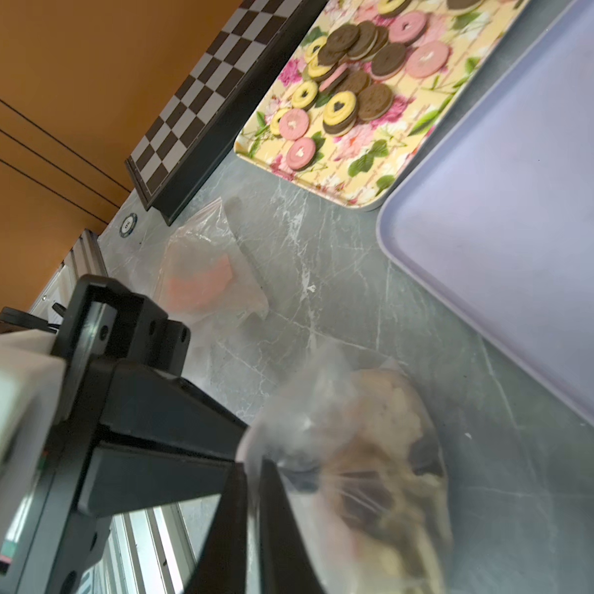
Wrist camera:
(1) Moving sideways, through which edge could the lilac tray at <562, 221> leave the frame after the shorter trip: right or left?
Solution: Right
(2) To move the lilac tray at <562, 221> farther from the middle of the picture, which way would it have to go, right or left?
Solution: Right
